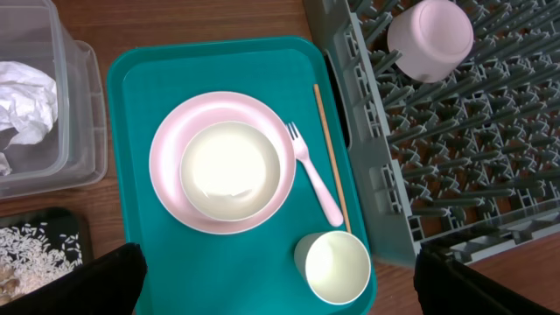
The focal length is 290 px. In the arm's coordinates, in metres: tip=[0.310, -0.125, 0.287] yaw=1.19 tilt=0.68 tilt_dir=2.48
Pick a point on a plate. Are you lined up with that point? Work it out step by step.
Plate: pixel (214, 108)
Going straight down, the gripper lands at: (232, 225)
Gap right in the image: about -0.030 m
Gap up in the image: about 0.155 m
Image right, in the arm's axes = (cos(yaw), sin(yaw)) = (cos(1.19), sin(1.19)) = (0.372, 0.928)
Image up, in the arm's axes = (-sin(yaw), cos(yaw)) = (-0.928, 0.372)
Move = gap right * image right + gap up * image up = -0.030 * (0.372, 0.928) + 0.155 * (-0.928, 0.372) = (-0.155, 0.030) m
Goal = tip + move = (0.310, -0.125) + (-0.155, 0.030) = (0.155, -0.095) m
Length of the move = sqrt((-0.155)^2 + 0.030^2) = 0.158 m
Lined up (within 0.02 m)? 0.158 >= 0.02, so no
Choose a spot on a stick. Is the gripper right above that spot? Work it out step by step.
Stick: pixel (316, 86)
Going straight down, the gripper lands at: (232, 225)
Gap right in the image: about 0.118 m
Gap up in the image: about 0.205 m
Image right, in the arm's axes = (cos(yaw), sin(yaw)) = (cos(1.19), sin(1.19)) = (0.372, 0.928)
Image up, in the arm's axes = (-sin(yaw), cos(yaw)) = (-0.928, 0.372)
Move = gap right * image right + gap up * image up = 0.118 * (0.372, 0.928) + 0.205 * (-0.928, 0.372) = (-0.146, 0.186) m
Goal = tip + move = (0.310, -0.125) + (-0.146, 0.186) = (0.164, 0.061) m
Length of the move = sqrt((-0.146)^2 + 0.186^2) = 0.236 m
Lined up (within 0.02 m)? 0.236 >= 0.02, so no
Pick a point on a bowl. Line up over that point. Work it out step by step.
Bowl: pixel (230, 169)
Going straight down, the gripper lands at: (232, 225)
Gap right in the image: about -0.004 m
Gap up in the image: about 0.073 m
Image right, in the arm's axes = (cos(yaw), sin(yaw)) = (cos(1.19), sin(1.19)) = (0.372, 0.928)
Image up, in the arm's axes = (-sin(yaw), cos(yaw)) = (-0.928, 0.372)
Move = gap right * image right + gap up * image up = -0.004 * (0.372, 0.928) + 0.073 * (-0.928, 0.372) = (-0.069, 0.023) m
Goal = tip + move = (0.310, -0.125) + (-0.069, 0.023) = (0.241, -0.102) m
Length of the move = sqrt((-0.069)^2 + 0.023^2) = 0.073 m
Lined up to begin with (within 0.02 m)? 0.073 >= 0.02, so no
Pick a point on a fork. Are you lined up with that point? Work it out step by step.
Fork: pixel (329, 206)
Going straight down, the gripper lands at: (232, 225)
Gap right in the image: about 0.133 m
Gap up in the image: about 0.025 m
Image right, in the arm's axes = (cos(yaw), sin(yaw)) = (cos(1.19), sin(1.19)) = (0.372, 0.928)
Image up, in the arm's axes = (-sin(yaw), cos(yaw)) = (-0.928, 0.372)
Move = gap right * image right + gap up * image up = 0.133 * (0.372, 0.928) + 0.025 * (-0.928, 0.372) = (0.026, 0.133) m
Goal = tip + move = (0.310, -0.125) + (0.026, 0.133) = (0.336, 0.008) m
Length of the move = sqrt(0.026^2 + 0.133^2) = 0.136 m
Lined up (within 0.02 m)? 0.136 >= 0.02, so no
